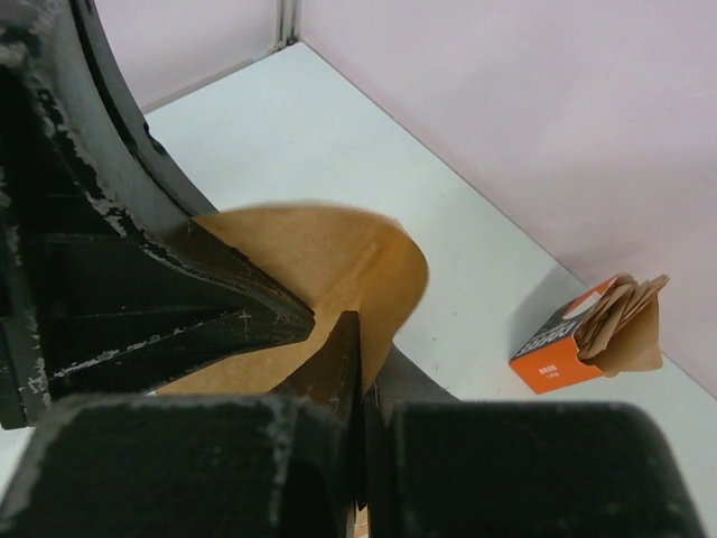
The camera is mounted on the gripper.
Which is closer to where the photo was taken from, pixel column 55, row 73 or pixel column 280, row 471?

pixel column 280, row 471

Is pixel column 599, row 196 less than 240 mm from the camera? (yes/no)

No.

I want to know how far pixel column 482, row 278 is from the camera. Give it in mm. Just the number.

636

